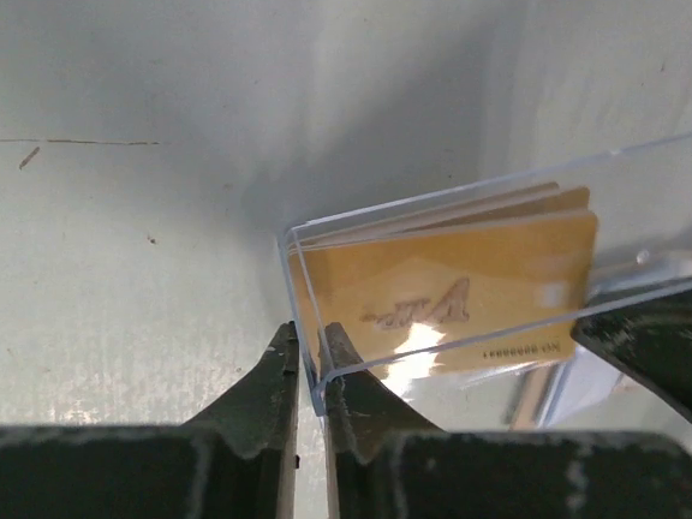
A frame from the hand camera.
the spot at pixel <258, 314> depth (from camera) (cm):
16.5
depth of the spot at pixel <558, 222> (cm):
15.8
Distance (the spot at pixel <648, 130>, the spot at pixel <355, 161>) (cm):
14.4
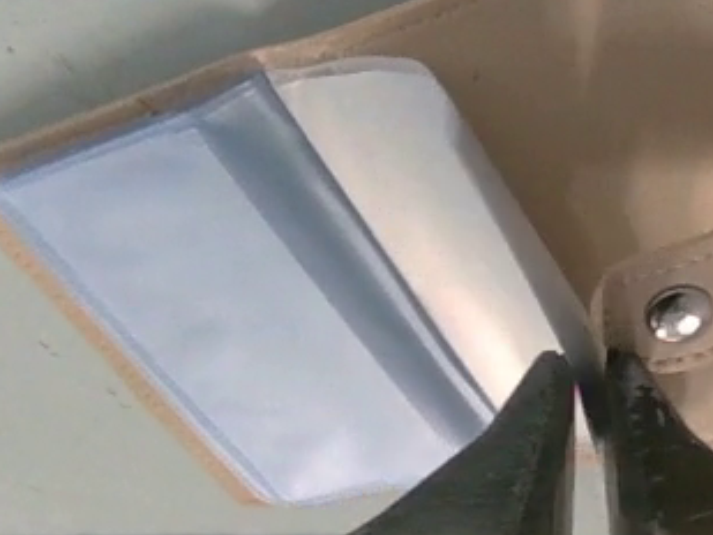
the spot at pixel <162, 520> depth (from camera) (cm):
28.7
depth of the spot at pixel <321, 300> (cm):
18.6
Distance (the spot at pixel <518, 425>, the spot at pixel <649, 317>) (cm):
4.2
